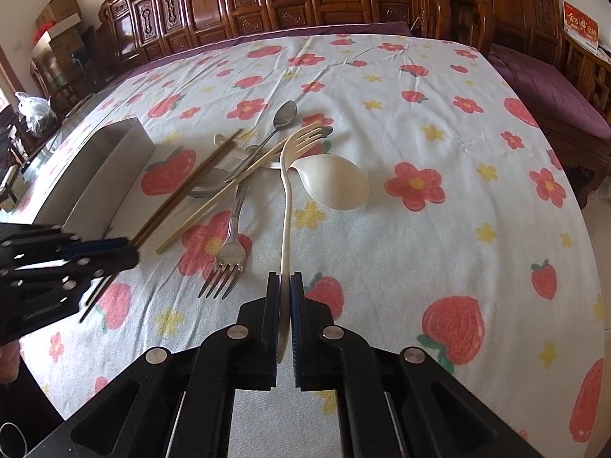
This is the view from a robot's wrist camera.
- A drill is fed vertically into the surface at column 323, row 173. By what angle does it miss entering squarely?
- 16 degrees.
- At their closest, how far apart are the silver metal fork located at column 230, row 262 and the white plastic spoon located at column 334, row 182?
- 37 mm.
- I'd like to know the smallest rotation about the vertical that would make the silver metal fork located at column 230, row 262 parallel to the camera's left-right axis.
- 74 degrees.
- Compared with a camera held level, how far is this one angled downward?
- 56 degrees.
